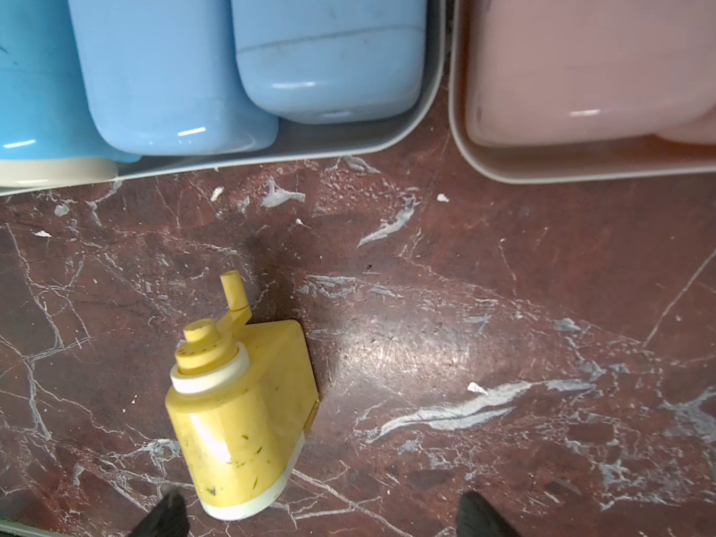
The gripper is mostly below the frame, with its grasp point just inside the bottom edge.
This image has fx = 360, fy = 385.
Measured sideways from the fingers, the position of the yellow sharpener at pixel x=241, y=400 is 35 millimetres to the left.
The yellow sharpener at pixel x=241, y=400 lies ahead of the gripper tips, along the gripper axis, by 58 millimetres.
